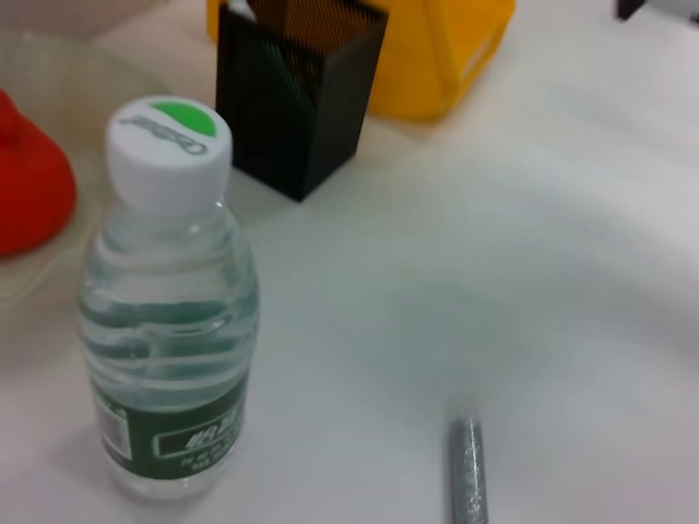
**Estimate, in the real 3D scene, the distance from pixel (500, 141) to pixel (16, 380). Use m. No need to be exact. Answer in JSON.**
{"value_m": 0.37}

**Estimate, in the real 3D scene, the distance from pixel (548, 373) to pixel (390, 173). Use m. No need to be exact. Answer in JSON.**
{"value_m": 0.18}

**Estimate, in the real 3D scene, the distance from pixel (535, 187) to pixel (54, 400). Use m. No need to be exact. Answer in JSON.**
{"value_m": 0.34}

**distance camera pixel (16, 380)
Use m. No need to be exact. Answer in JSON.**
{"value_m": 0.31}

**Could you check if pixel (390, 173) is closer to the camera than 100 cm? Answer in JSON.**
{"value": true}

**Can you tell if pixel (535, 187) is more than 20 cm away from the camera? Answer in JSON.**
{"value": true}

